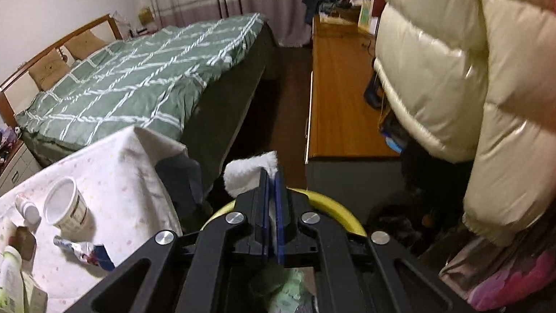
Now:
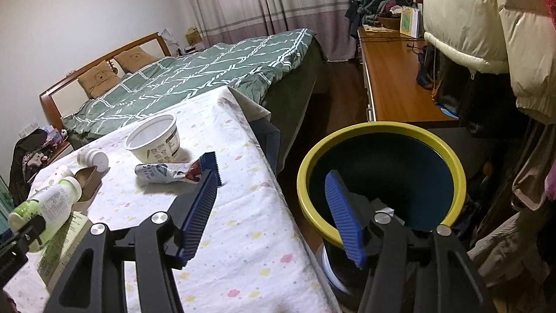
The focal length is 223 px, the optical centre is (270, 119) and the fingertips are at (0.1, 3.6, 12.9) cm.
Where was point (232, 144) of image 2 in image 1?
[126, 221]
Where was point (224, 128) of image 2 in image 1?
[120, 197]
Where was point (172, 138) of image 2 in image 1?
[76, 211]
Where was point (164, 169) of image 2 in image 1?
[72, 249]
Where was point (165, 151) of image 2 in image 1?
[72, 223]
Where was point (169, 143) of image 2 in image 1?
[74, 216]
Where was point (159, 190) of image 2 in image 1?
[75, 260]
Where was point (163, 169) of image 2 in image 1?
[71, 249]
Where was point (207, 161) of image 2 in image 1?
[100, 252]
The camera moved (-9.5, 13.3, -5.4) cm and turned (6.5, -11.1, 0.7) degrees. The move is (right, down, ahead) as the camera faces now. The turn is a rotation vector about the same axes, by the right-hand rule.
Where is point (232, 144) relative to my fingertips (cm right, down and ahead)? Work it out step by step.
In image 1: (126, 221)
Lens distortion: too large to triangulate
Depth by eye ≈ 29.9 cm
Right of the camera = (x − centre x) × depth / focal length = (232 − 270) × 29.9 / 223 = -5.1 cm
Down from the camera = (y − centre y) × depth / focal length = (144 − 119) × 29.9 / 223 = 3.4 cm
Offset = (right, down, depth) − fingertips = (-5.1, 3.4, 29.9) − (0.1, 3.6, 12.9) = (-5.2, -0.2, 17.0) cm
Between the fingers? no
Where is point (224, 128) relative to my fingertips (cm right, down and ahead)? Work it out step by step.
In image 1: (120, 197)
Lens distortion: too large to triangulate
Depth by eye ≈ 33.6 cm
Right of the camera = (x − centre x) × depth / focal length = (224 − 270) × 33.6 / 223 = -6.9 cm
Down from the camera = (y − centre y) × depth / focal length = (128 − 119) × 33.6 / 223 = 1.4 cm
Offset = (right, down, depth) − fingertips = (-6.9, 1.4, 33.6) − (0.1, 3.6, 12.9) = (-7.0, -2.2, 20.7) cm
Between the fingers? no
